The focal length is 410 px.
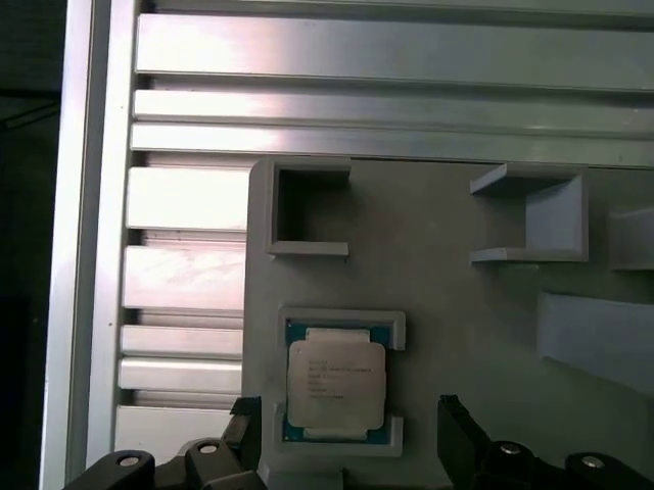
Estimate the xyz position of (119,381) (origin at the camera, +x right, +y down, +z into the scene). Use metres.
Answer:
(-0.103, 0.066, 0.201)

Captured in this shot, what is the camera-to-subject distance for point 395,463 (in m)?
0.191

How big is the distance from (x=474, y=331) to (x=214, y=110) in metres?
0.169

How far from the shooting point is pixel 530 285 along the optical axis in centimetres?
19.4

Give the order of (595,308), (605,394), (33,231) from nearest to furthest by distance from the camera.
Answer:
(595,308), (605,394), (33,231)

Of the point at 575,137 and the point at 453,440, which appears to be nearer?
the point at 453,440

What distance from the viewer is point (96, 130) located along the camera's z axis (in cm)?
20.5

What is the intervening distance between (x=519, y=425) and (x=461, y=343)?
0.048 meters

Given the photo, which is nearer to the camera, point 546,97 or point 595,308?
point 595,308

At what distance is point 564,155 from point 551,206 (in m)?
0.048

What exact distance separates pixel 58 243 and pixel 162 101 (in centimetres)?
8.9

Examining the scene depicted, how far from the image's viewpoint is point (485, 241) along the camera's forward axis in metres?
0.195

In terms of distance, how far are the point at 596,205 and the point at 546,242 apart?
0.044m

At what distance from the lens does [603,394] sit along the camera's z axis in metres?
0.193

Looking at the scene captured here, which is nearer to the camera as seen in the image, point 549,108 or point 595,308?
point 595,308

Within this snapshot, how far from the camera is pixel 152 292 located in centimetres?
20.2

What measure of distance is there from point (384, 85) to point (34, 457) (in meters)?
1.278

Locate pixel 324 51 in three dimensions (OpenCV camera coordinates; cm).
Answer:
(0.0, -10.1, 20.6)

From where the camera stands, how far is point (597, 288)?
0.195 metres

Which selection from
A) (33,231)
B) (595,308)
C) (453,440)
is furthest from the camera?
(33,231)

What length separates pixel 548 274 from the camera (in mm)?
195

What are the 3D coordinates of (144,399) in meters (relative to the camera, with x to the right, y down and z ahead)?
(-0.090, 0.075, 0.201)

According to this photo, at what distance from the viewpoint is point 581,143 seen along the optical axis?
0.204 m
